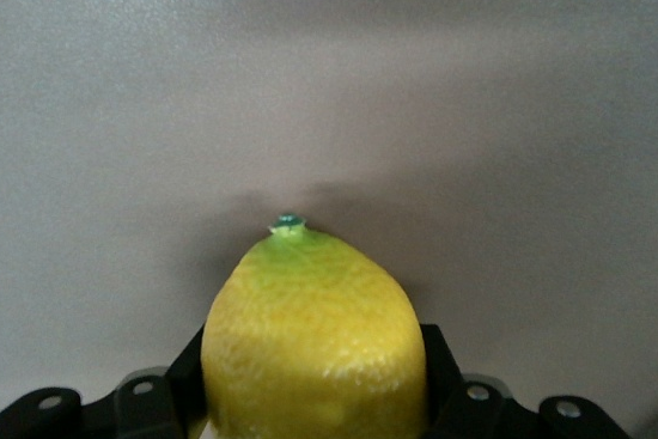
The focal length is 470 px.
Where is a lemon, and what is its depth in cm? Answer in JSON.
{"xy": [315, 353], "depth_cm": 10.5}
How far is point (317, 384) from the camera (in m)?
0.10
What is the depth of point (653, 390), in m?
0.17
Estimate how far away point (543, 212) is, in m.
0.14
